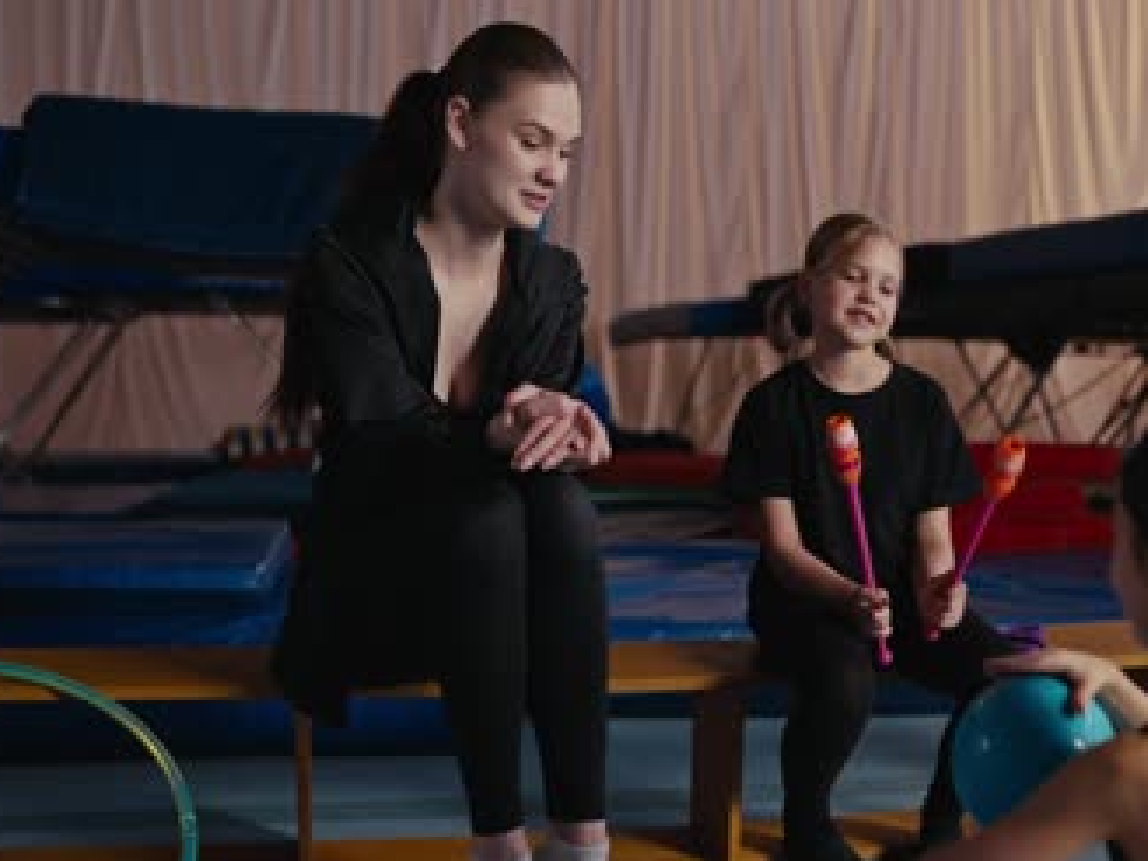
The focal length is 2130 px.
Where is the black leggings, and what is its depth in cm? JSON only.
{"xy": [526, 645], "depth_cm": 277.7}
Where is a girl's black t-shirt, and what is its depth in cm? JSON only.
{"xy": [820, 495], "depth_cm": 322.6}
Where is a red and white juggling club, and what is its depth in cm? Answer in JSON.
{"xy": [855, 509], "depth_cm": 287.1}
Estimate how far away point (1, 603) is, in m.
3.501
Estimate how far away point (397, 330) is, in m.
2.917
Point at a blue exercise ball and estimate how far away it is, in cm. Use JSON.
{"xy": [1020, 740], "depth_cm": 238.3}
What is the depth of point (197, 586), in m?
3.496
